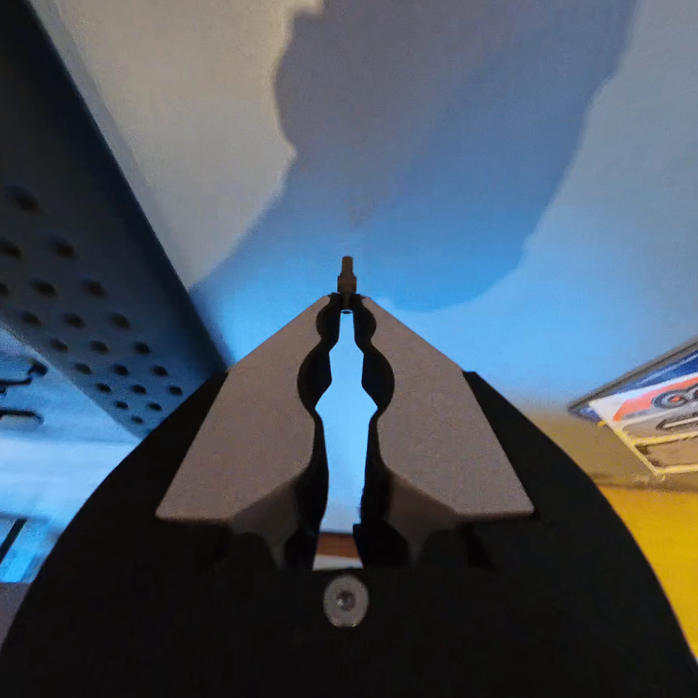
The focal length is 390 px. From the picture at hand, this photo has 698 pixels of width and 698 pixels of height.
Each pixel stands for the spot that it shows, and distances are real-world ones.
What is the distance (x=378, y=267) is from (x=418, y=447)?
0.362ft

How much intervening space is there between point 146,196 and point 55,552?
13.8 centimetres

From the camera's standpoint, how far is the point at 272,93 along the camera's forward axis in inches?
4.75

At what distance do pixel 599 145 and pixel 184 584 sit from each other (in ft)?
0.516

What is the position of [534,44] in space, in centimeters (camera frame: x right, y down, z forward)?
(5.2, -8.5, 10.3)

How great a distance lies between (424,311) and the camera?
0.626ft

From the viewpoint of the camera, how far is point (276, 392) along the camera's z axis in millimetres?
90

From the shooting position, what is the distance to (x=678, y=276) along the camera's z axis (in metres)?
0.158

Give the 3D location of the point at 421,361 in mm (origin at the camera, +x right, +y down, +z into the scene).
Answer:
(19, 3, 99)

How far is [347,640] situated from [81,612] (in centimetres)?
3.7

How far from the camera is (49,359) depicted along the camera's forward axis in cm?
22.4

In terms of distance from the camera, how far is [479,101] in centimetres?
11.6

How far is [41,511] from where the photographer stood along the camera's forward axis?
156.24 inches

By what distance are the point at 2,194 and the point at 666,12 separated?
0.212 meters

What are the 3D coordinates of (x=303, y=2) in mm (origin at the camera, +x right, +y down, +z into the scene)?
(-12, -95, 102)

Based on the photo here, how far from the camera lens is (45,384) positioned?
1.833 metres

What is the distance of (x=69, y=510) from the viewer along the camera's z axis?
3.798m
